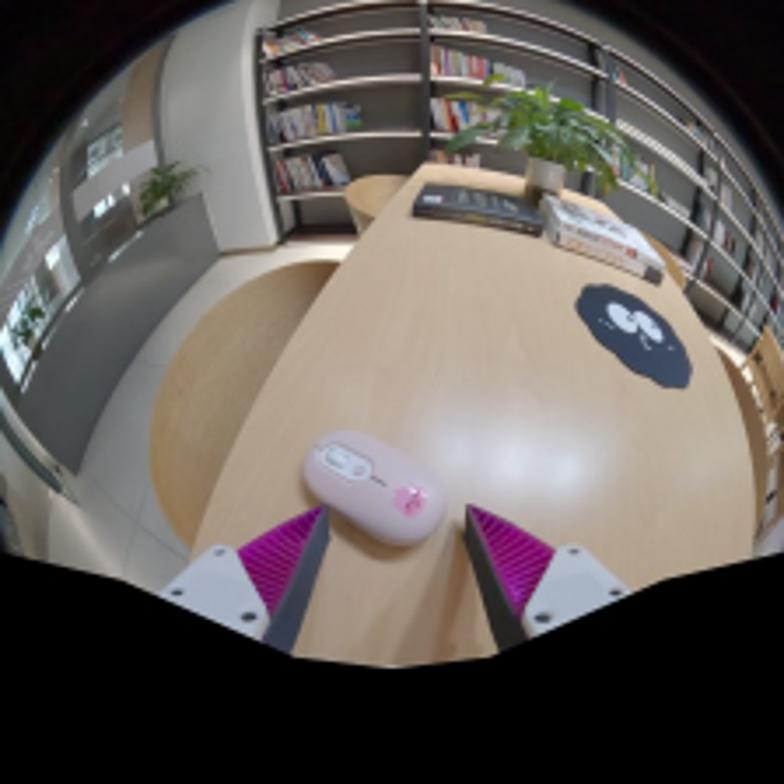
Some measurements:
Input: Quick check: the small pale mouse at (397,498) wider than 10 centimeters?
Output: no
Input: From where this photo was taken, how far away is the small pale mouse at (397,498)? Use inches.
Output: about 7.0 inches
